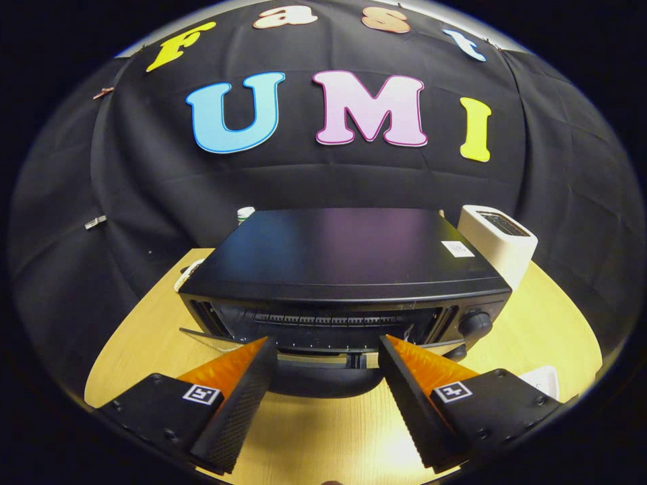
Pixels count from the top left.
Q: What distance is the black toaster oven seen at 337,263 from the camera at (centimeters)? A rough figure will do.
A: 21cm
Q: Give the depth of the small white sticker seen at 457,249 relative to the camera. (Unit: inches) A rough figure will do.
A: 9in
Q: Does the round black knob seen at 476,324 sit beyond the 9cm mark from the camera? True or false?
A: True
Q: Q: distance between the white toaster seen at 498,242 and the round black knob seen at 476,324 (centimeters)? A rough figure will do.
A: 27cm
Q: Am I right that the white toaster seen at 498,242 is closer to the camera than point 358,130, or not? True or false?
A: True
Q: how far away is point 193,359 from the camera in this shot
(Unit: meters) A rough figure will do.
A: 0.29m
